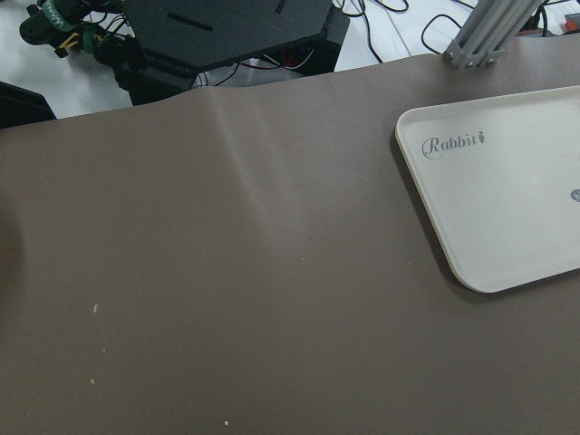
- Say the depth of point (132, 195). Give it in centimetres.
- Point (132, 195) sits about 40.7 centimetres away.
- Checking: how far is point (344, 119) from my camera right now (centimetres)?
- 48.1 centimetres from the camera.
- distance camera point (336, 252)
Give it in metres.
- Its depth is about 0.417 metres.
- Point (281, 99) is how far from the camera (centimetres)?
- Approximately 47.8 centimetres.
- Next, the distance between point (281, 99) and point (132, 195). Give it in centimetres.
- Approximately 19.5 centimetres.
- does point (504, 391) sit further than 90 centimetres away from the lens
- no
